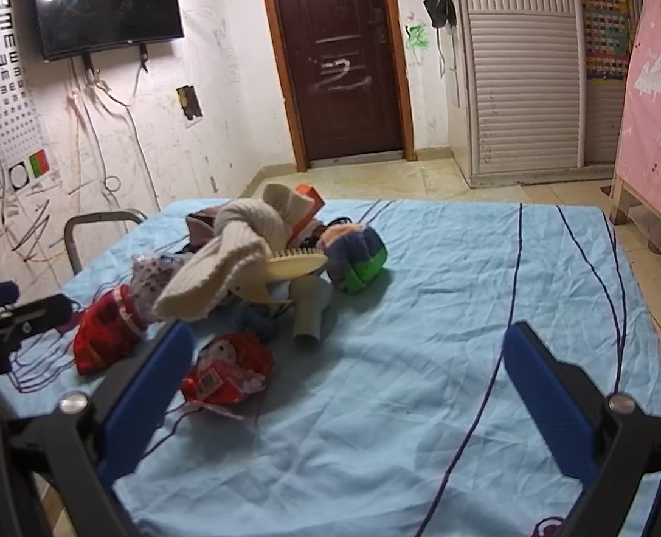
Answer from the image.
Let me know the depth of pixel 425,103. No need to be exact. -> 2.4 m
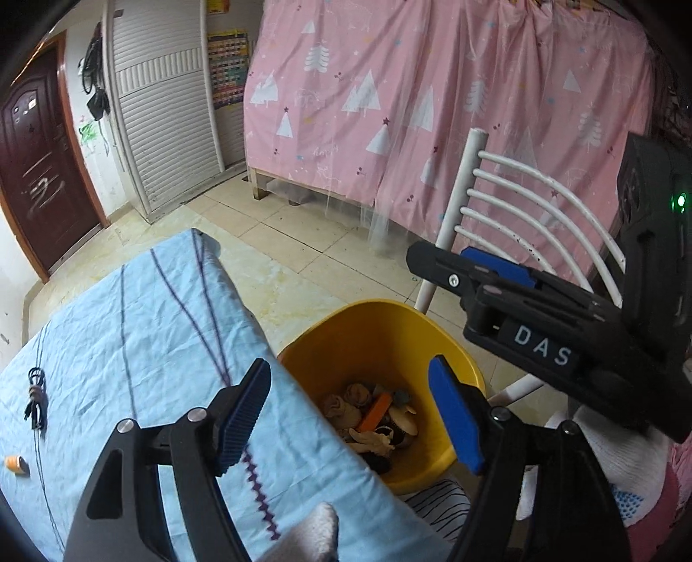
Let me know the depth of pixel 453,304. No need to be exact. -> 1.2 m
